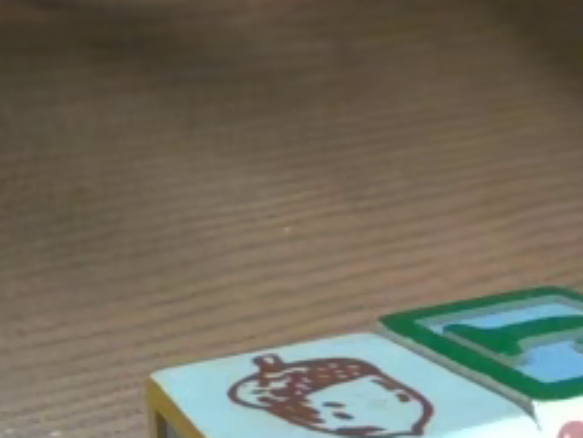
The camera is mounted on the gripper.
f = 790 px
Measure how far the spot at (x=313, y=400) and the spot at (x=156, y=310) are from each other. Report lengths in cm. Around 14.6 cm.
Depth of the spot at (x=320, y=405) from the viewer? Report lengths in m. Approximately 0.095 m.
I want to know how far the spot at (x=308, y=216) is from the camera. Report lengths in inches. It's about 10.5 in away.
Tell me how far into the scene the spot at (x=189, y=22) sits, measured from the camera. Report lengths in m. Approximately 0.257 m.
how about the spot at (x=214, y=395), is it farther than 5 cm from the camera Yes.
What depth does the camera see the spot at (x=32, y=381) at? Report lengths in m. Its depth is about 0.215 m.
